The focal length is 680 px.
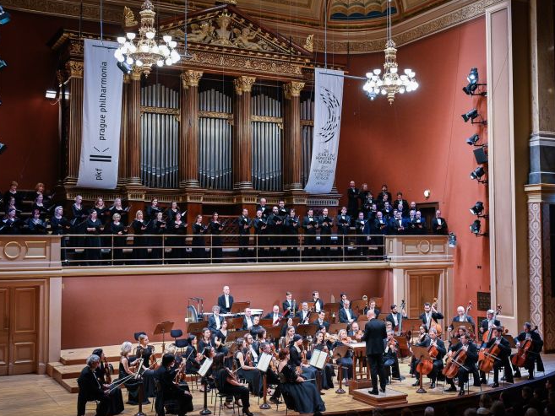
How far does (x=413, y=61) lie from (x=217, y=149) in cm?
620

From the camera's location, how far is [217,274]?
1563 cm

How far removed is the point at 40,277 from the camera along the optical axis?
1332 centimetres

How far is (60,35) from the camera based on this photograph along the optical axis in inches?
648

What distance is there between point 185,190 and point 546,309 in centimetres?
912

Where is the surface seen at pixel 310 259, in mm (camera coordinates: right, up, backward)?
(819, -1280, -16913)

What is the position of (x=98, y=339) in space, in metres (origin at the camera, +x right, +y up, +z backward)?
(-3.72, -2.74, -14.33)

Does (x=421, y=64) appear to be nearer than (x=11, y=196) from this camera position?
No

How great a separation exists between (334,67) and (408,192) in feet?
13.6

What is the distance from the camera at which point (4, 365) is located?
1307cm

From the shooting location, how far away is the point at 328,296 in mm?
16999

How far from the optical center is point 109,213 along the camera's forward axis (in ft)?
49.5

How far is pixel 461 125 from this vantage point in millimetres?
17417

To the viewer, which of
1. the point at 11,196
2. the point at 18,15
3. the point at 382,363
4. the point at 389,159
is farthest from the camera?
the point at 389,159

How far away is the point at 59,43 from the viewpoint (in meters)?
16.8

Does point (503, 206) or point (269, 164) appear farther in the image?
point (269, 164)

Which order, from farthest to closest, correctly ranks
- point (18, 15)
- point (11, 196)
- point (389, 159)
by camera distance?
point (389, 159)
point (18, 15)
point (11, 196)

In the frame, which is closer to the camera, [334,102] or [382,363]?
[382,363]

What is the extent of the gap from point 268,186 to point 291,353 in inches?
331

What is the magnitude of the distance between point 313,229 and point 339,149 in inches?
192

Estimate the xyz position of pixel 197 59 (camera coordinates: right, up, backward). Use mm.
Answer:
(-2050, 3802, -17473)

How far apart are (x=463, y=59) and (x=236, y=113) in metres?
6.12

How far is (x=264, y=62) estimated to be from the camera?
1831 centimetres
